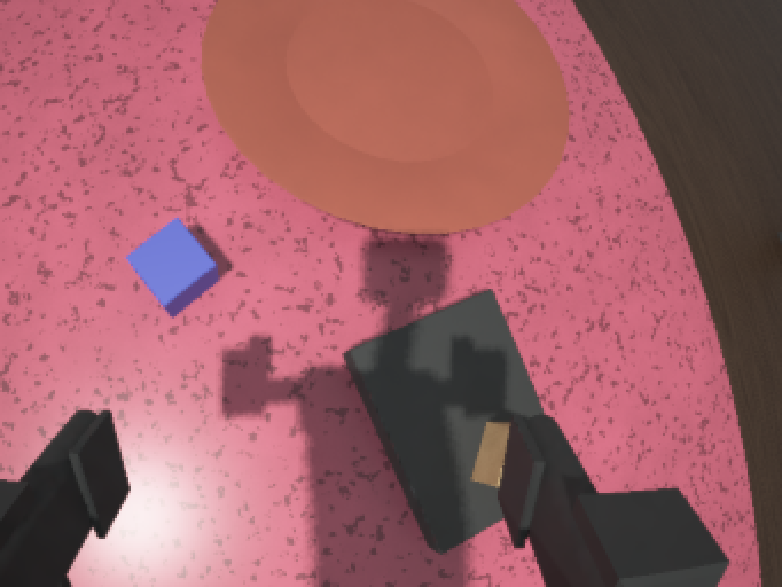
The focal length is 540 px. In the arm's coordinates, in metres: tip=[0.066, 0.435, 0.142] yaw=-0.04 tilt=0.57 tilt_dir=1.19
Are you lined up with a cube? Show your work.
Cube: at (175, 267)
Going straight down, the gripper lands at: (269, 434)
Error right in the picture ≈ -0.045 m
Error up in the picture ≈ 0.074 m
Picture right, in the arm's axes = (cos(yaw), sin(yaw)) = (cos(-0.04), sin(-0.04)) = (0.999, -0.040)
Picture up, in the arm's axes = (-sin(yaw), cos(yaw)) = (0.040, 0.999)
Move = error right * picture right + error up * picture up = -0.045 * (0.999, -0.040) + 0.074 * (0.040, 0.999) = (-0.042, 0.076) m
Goal = tip + move = (0.066, 0.435) + (-0.042, 0.076) = (0.024, 0.511) m
Length of the move = sqrt((-0.042)^2 + 0.076^2) = 0.087 m
Lined up (within 0.02 m)? 0.087 >= 0.02, so no
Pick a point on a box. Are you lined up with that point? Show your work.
Box: at (443, 409)
Going straight down, the gripper lands at: (269, 434)
Error right in the picture ≈ 0.083 m
Error up in the picture ≈ 0.012 m
Picture right, in the arm's axes = (cos(yaw), sin(yaw)) = (cos(-0.04), sin(-0.04)) = (0.999, -0.040)
Picture up, in the arm's axes = (-sin(yaw), cos(yaw)) = (0.040, 0.999)
Move = error right * picture right + error up * picture up = 0.083 * (0.999, -0.040) + 0.012 * (0.040, 0.999) = (0.083, 0.009) m
Goal = tip + move = (0.066, 0.435) + (0.083, 0.009) = (0.149, 0.444) m
Length of the move = sqrt(0.083^2 + 0.009^2) = 0.083 m
Lined up (within 0.02 m)? 0.083 >= 0.02, so no
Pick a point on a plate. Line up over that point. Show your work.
Plate: at (386, 90)
Going straight down, the gripper lands at: (269, 434)
Error right in the picture ≈ 0.060 m
Error up in the picture ≈ 0.198 m
Picture right, in the arm's axes = (cos(yaw), sin(yaw)) = (cos(-0.04), sin(-0.04)) = (0.999, -0.040)
Picture up, in the arm's axes = (-sin(yaw), cos(yaw)) = (0.040, 0.999)
Move = error right * picture right + error up * picture up = 0.060 * (0.999, -0.040) + 0.198 * (0.040, 0.999) = (0.068, 0.195) m
Goal = tip + move = (0.066, 0.435) + (0.068, 0.195) = (0.134, 0.630) m
Length of the move = sqrt(0.068^2 + 0.195^2) = 0.207 m
Lined up before moving (within 0.02 m)? 0.207 >= 0.02, so no
